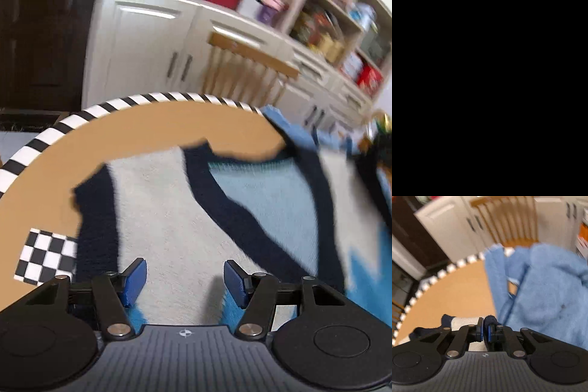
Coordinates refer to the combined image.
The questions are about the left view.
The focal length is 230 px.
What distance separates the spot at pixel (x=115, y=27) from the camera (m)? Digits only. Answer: 0.782
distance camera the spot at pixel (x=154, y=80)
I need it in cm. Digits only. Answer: 102.1
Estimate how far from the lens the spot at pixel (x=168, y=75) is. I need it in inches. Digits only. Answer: 39.9
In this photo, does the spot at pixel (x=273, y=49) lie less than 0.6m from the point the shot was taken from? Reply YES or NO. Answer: NO
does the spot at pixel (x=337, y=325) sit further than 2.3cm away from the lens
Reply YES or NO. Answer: YES
